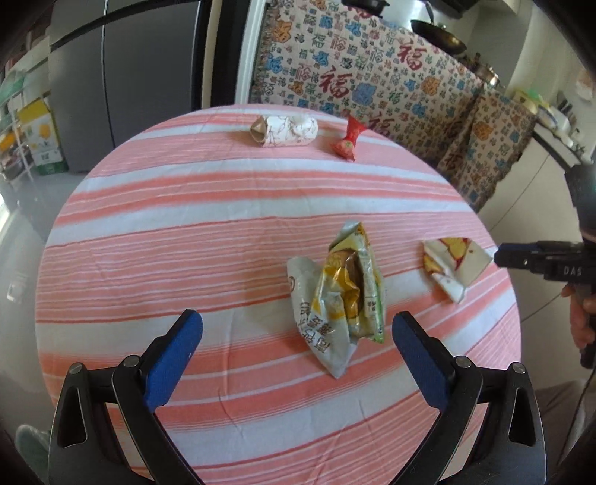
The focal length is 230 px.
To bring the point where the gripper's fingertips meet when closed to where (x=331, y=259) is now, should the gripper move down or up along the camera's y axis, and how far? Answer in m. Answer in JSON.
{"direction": "up", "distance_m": 0.026}

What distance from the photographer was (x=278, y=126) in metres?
0.26

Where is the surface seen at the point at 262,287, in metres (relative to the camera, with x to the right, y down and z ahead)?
(-0.024, 0.030, 0.164)

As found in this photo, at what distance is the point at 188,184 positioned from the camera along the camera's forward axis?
0.21 meters

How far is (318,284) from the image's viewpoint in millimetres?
140

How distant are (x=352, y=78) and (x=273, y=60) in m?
0.28

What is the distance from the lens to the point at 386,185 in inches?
11.68

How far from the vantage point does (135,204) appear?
0.18 metres

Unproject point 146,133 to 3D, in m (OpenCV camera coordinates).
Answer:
(-0.225, -0.169, 0.260)

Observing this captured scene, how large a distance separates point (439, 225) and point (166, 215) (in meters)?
0.33

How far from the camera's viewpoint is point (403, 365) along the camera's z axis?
14.5 centimetres

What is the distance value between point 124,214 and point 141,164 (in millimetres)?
86

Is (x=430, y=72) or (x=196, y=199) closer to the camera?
(x=196, y=199)

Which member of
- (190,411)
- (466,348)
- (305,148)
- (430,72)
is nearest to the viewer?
(190,411)

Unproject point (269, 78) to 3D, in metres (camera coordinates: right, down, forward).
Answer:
(-0.090, -0.573, 0.636)

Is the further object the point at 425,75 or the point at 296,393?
the point at 425,75

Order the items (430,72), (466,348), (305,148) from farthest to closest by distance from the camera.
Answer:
(430,72), (305,148), (466,348)

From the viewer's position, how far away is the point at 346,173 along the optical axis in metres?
0.29

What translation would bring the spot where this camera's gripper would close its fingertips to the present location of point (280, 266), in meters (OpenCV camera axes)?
(-0.012, -0.018, 0.048)

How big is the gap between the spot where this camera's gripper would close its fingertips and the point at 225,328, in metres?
0.05

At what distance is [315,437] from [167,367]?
0.10m

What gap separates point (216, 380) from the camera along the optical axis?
0.12 metres

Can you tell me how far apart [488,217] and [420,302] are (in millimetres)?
887

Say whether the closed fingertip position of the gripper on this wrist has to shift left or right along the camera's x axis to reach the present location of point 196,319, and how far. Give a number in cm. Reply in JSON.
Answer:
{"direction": "left", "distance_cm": 4.9}

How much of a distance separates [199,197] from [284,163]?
0.379 feet

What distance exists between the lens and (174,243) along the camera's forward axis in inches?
6.59

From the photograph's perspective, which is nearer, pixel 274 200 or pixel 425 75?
pixel 274 200
